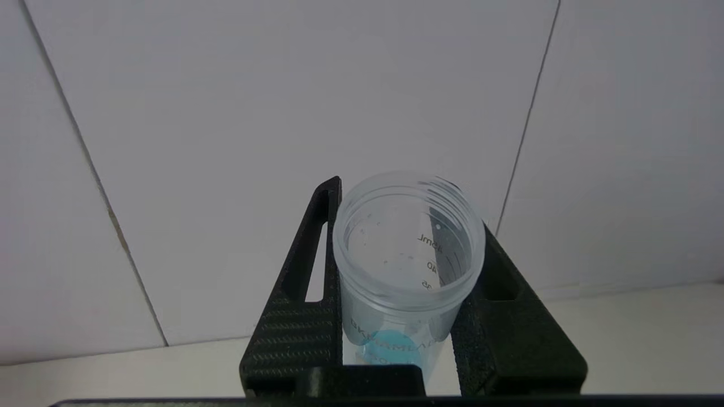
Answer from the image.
Depth ordering question: pixel (98, 75) in front of pixel (248, 226) relative to the camera? yes
Pixel (595, 129) to pixel (46, 206), how far? Looks like 53.0 cm.
How far does pixel (46, 206) lie from the point of view of this shot? Depth: 32.4 cm.
What's the distance from my viewpoint to pixel (501, 168)? It's 37.9 cm away.
How far from the camera would you say pixel (89, 381) is? The camera is 40.4 cm from pixel (89, 381).
